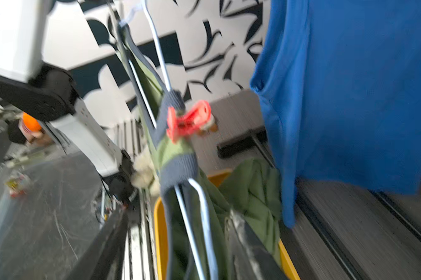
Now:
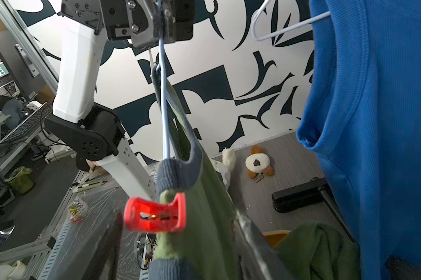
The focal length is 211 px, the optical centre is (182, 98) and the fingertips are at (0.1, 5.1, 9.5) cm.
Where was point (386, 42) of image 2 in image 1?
[317, 10]
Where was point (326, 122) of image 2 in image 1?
[271, 72]
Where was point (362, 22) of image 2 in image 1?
out of view
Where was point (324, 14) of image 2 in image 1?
out of view
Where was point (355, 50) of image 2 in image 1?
[298, 14]
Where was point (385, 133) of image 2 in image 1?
[307, 81]
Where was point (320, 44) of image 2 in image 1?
[274, 8]
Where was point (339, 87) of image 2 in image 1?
[284, 44]
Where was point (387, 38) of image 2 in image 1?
[318, 7]
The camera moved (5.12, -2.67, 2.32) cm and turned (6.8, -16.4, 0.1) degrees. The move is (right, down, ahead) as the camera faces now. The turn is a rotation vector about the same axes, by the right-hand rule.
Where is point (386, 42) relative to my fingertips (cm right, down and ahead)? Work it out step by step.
Same point in image 1: (317, 10)
Lens distortion: small
Corrected for the turn = (317, 10) rotated by (-6.8, 16.4, -0.1) degrees = (414, 18)
Shift in x = 414 - 386 = 28 px
Pixels from centre = 414 - 182 = 232 px
Depth = (focal length * move right - pixels from centre * move ahead) / shift = (211 * 5.12 - 232 * 2.32) / 28 = (1080.32 - 538.24) / 28 = 542.08 / 28 = 19.4 cm
Right of the camera ≈ 18.8 cm
Down from the camera ≈ -4.8 cm
From the fingertips = (right, down, depth) - fingertips = (18.8, -4.8, 19.4) - (0.1, 5.1, 9.5) = (18.7, -9.9, 9.9) cm
Is that point where the fingertips would close? no
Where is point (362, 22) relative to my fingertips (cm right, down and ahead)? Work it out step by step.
Same point in image 1: out of view, so can't triangulate
Estimated depth ≈ 18.0 cm
Right of the camera ≈ 15.4 cm
Down from the camera ≈ -6.1 cm
From the fingertips = (right, down, depth) - fingertips = (15.4, -6.1, 18.0) - (0.1, 5.1, 9.5) = (15.3, -11.2, 8.5) cm
Is that point where the fingertips would close? no
